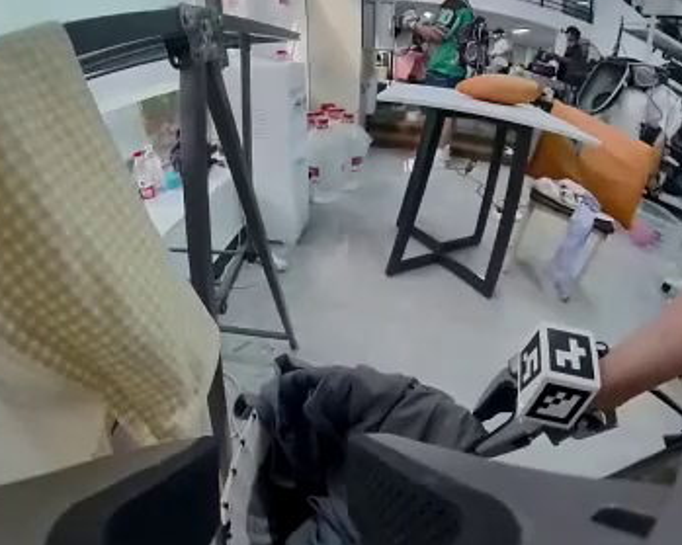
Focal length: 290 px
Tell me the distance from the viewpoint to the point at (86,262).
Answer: 9cm.
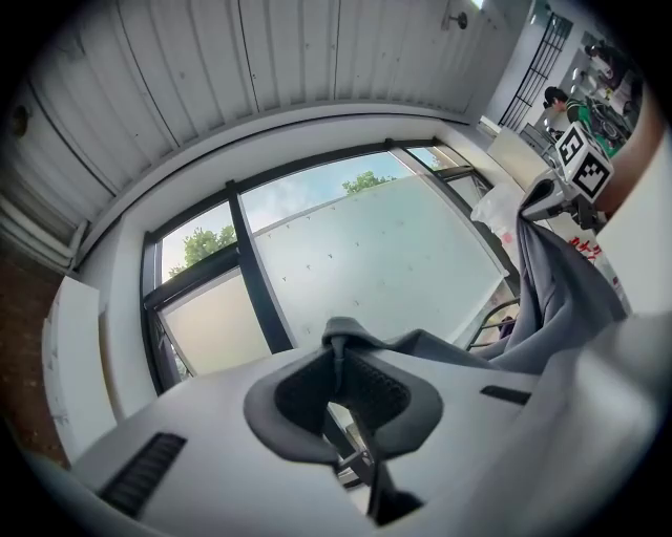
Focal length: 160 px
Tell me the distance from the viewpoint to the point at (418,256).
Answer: 98cm.
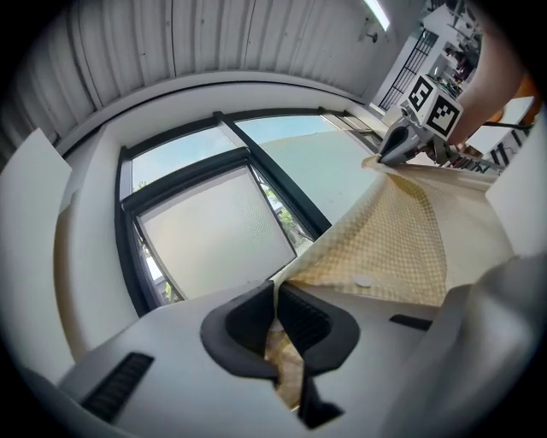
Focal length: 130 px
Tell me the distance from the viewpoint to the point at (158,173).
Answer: 71cm.
